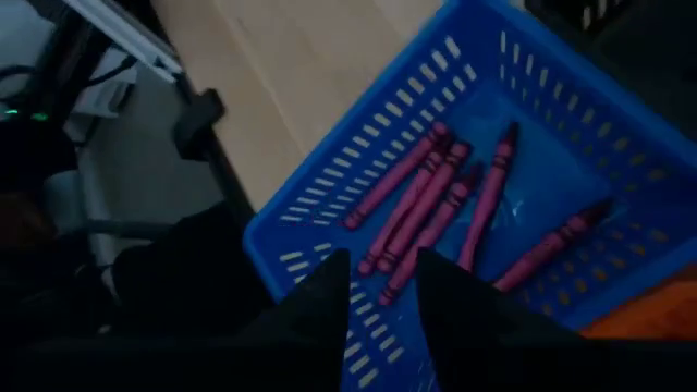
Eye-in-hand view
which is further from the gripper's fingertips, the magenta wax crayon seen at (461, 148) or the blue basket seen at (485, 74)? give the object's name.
The blue basket.
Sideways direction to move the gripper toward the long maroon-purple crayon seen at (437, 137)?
Right.
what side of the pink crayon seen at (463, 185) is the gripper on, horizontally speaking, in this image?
Left.
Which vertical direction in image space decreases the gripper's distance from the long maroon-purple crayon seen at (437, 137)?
Up.
